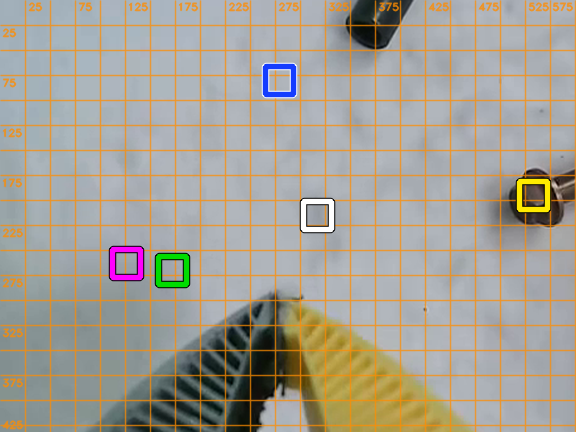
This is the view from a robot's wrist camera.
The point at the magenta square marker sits 19 centimetres from the camera.
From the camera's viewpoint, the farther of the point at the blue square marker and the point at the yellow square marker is the point at the blue square marker.
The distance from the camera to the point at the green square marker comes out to 19 centimetres.
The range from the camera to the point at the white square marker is 19 centimetres.
